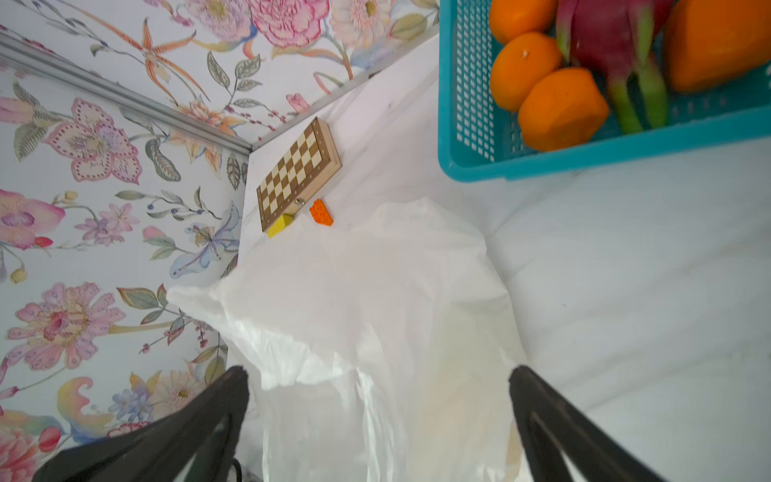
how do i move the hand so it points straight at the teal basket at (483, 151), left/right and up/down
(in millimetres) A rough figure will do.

right: 129 millimetres; up: 21 millimetres

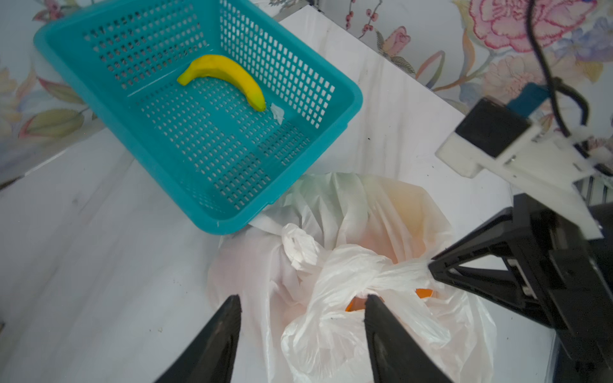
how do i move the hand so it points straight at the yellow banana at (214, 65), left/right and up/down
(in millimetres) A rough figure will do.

left: 151 millimetres; up: 95 millimetres

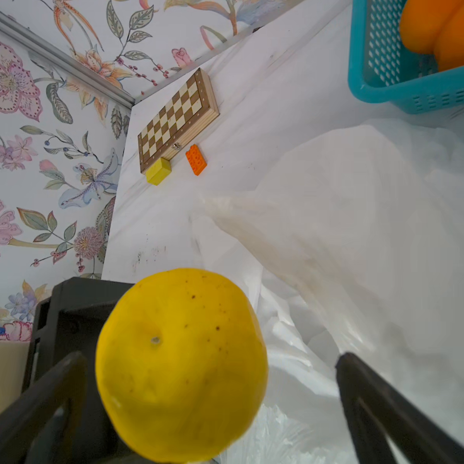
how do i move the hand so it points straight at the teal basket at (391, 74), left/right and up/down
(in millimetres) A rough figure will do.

right: 217 millimetres; up: 93 millimetres

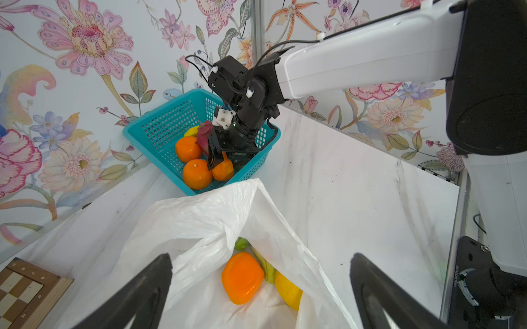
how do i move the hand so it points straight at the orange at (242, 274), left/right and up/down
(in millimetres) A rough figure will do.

left: 29 millimetres; down: 220 millimetres

